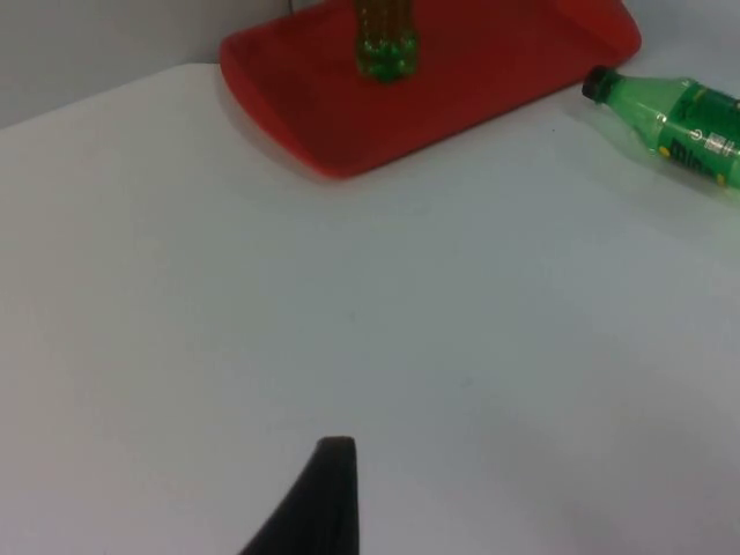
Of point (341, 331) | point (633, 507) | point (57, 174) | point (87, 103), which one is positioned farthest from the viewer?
point (87, 103)

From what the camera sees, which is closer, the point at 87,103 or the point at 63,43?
the point at 63,43

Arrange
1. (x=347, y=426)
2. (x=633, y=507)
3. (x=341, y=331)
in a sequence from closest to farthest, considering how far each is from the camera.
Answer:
(x=633, y=507), (x=347, y=426), (x=341, y=331)

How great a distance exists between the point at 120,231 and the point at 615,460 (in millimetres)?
412

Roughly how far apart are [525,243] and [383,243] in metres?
0.110

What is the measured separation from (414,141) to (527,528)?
0.349 metres

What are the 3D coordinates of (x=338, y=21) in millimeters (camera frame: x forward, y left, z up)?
(766, 39, 289)

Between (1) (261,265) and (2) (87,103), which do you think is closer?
(1) (261,265)

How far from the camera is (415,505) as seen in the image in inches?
16.40

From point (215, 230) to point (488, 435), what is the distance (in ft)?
0.914

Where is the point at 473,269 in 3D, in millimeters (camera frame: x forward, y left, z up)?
(532, -74, 15)

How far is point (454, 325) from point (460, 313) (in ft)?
0.037

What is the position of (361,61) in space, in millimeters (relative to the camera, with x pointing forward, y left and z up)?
(681, 13, 218)

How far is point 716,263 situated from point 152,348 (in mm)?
411

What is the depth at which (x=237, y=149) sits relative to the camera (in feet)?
2.112

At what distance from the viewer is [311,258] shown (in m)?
0.551

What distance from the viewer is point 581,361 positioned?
1.555 ft

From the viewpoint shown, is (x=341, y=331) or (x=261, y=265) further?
(x=261, y=265)

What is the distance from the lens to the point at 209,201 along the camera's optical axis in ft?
1.969

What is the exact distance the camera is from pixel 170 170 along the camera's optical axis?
0.630 m

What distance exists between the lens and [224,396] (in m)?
0.474

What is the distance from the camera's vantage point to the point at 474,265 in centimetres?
53.5

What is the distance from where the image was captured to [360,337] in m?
0.498
